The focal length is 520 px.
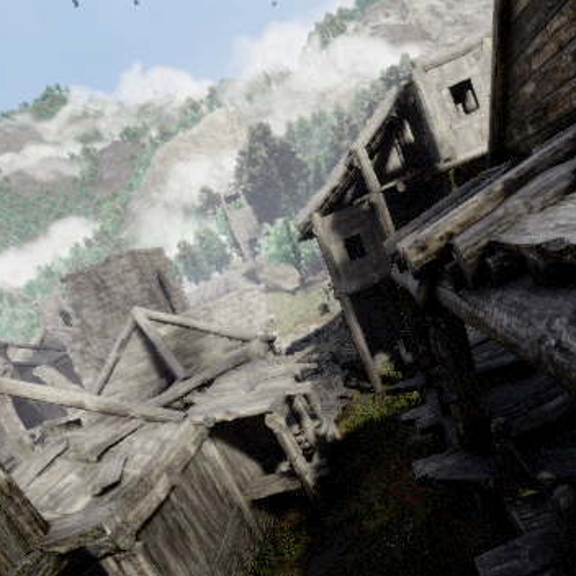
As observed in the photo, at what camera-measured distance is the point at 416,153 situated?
20.8 metres

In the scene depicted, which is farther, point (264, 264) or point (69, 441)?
point (264, 264)

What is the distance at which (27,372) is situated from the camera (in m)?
46.5

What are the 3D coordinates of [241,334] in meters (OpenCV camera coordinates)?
(-1.93, 2.14, 23.66)

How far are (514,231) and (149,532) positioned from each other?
10.3 meters

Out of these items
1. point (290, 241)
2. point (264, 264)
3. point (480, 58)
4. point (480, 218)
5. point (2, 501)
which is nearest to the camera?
point (2, 501)

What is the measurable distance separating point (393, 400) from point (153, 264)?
67.3 ft

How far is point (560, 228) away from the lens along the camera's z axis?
2.88 metres

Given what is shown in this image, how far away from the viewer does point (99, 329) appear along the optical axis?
32768 millimetres

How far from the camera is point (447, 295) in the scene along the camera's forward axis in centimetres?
523

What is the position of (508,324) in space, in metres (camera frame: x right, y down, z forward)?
(1.45, 0.24, 3.27)

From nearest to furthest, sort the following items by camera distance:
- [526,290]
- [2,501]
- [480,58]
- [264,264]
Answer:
[526,290], [2,501], [480,58], [264,264]

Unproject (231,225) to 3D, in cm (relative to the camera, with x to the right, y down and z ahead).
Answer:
(-682, -780, 7248)

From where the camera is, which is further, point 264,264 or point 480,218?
point 264,264

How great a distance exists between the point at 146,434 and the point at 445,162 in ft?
38.0

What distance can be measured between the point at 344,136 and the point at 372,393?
2228 inches

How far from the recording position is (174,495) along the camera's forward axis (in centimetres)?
1248

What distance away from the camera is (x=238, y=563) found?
1332 centimetres

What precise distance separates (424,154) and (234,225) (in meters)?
55.4

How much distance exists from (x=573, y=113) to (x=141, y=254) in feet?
98.7

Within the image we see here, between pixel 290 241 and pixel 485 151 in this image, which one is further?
pixel 290 241

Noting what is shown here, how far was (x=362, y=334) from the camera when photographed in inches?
858

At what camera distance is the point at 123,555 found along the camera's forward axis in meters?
10.0
